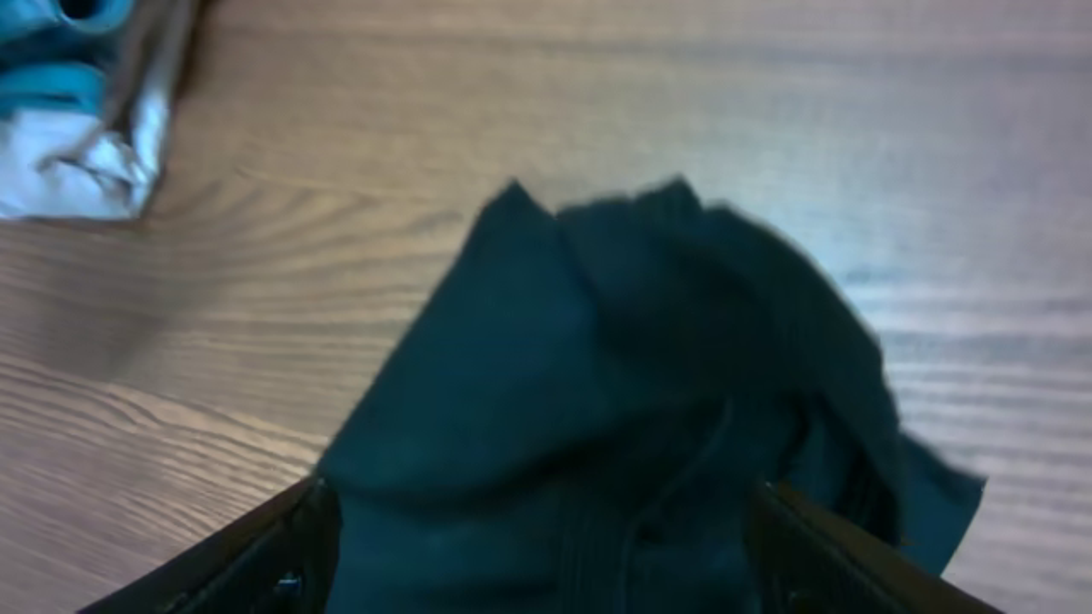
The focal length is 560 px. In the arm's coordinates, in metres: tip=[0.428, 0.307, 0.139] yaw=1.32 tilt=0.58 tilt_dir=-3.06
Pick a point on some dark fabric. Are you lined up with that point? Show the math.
Dark fabric: pixel (635, 367)
Where the gripper would land: (613, 428)
Offset right in the image ≈ 0.009 m
Offset up in the image ≈ 0.026 m
Image right, in the arm's axes = (cos(yaw), sin(yaw)) = (cos(1.32), sin(1.32)) = (0.248, 0.969)
Image up, in the arm's axes = (-sin(yaw), cos(yaw)) = (-0.969, 0.248)
Move = offset right * image right + offset up * image up = 0.009 * (0.248, 0.969) + 0.026 * (-0.969, 0.248) = (-0.023, 0.015) m
Goal = tip + move = (0.428, 0.307) + (-0.023, 0.015) = (0.405, 0.322) m
Distance to move = sqrt((-0.023)^2 + 0.015^2) = 0.027 m
Lined up (within 0.02 m)? 0.027 >= 0.02, so no
